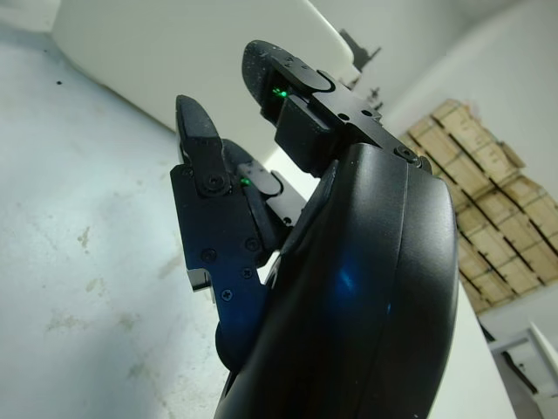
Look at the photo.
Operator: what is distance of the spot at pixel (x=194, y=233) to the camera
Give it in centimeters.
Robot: 7.5
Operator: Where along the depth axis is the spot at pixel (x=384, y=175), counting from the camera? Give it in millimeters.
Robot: 69
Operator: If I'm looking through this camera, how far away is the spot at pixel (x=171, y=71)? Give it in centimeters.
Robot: 22.7
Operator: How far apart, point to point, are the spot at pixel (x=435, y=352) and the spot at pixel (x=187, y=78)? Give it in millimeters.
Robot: 254
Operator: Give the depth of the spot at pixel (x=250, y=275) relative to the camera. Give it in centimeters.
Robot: 7.1
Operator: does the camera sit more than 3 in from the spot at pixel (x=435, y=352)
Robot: No
